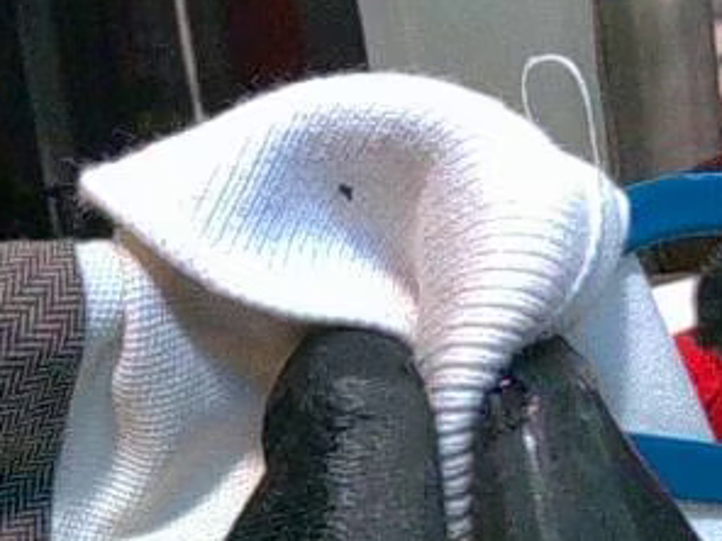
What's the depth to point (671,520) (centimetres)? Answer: That's 6.6 centimetres.
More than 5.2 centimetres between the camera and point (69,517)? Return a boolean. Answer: True
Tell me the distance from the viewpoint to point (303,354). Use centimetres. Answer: About 8.0 centimetres.
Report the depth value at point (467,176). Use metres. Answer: Its depth is about 0.084 metres.
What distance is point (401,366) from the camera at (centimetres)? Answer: About 7.7 centimetres from the camera.
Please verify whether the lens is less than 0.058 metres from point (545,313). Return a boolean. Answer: False
